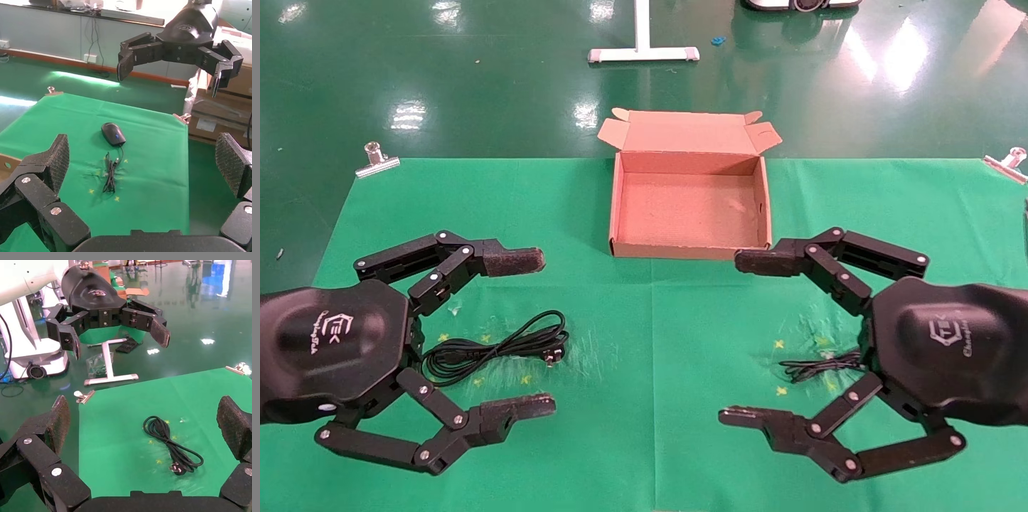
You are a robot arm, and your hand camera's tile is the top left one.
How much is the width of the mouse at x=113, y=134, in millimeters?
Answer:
Around 58 millimeters, I'd say.
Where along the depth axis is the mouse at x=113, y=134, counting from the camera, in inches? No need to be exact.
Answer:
Estimated at 29 inches.
